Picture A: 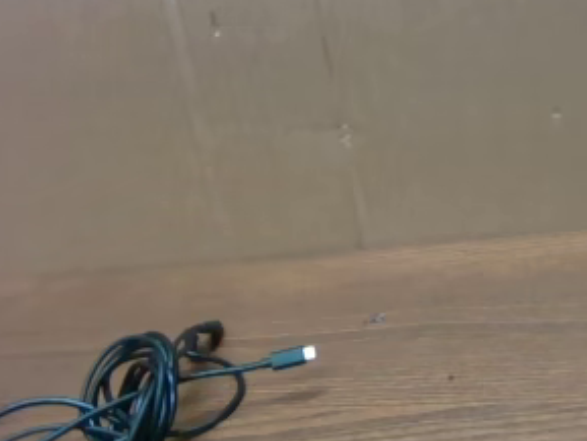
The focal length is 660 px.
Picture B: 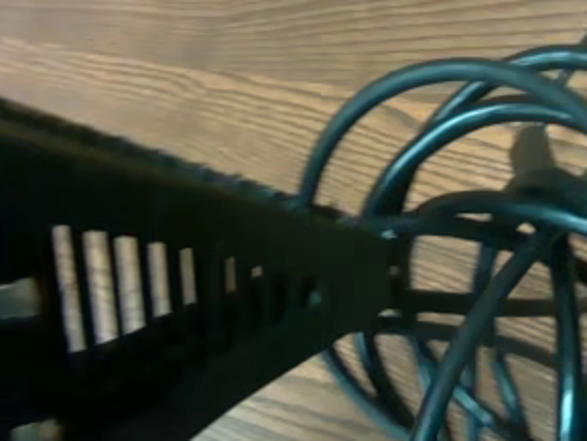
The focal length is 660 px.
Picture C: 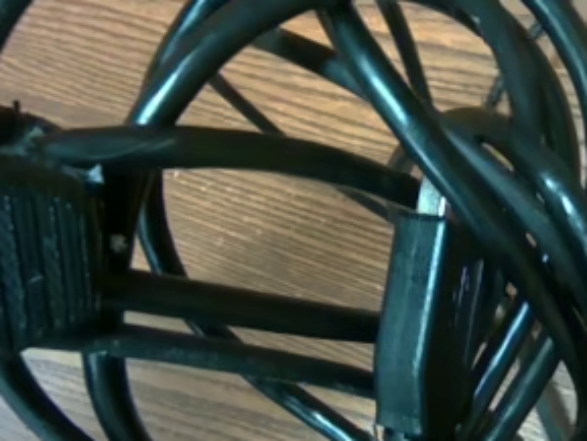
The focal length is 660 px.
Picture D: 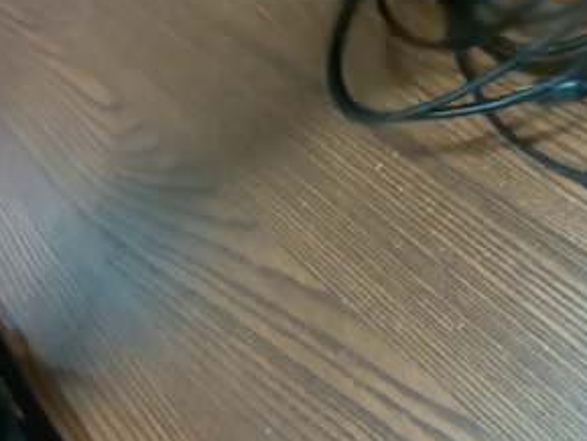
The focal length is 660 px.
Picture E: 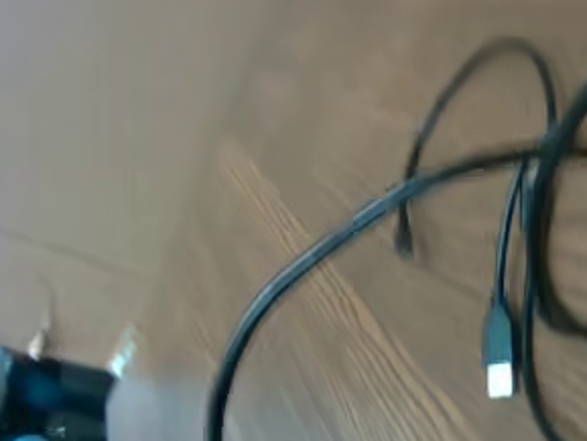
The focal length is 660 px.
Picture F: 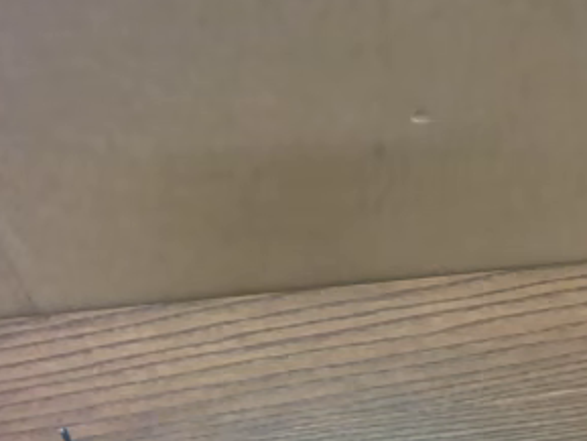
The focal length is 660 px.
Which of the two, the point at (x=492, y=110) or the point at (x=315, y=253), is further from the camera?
The point at (x=315, y=253).

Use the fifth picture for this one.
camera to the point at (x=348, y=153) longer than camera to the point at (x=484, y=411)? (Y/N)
Y.

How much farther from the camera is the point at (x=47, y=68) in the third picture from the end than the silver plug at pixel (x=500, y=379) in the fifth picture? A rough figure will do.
0.31 meters.

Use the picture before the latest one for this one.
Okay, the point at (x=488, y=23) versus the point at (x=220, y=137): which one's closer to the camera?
The point at (x=488, y=23).

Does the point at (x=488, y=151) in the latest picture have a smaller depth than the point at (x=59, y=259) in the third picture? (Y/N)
N.

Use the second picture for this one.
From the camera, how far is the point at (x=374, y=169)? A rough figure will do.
Around 0.38 meters.

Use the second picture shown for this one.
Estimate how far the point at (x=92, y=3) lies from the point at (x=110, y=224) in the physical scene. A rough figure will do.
Around 0.62 meters.

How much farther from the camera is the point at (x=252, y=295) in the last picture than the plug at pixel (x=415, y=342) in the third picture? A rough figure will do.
0.29 meters.

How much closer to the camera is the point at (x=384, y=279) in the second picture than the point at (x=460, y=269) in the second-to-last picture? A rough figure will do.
0.23 meters.

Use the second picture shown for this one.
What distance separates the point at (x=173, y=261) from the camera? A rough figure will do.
Around 0.10 meters.

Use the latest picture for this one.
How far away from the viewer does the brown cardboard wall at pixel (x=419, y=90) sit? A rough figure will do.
Around 0.29 meters.

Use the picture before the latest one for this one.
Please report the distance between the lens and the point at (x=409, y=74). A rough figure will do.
Around 0.49 meters.

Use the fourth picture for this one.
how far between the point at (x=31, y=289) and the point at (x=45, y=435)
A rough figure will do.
Around 0.12 meters.

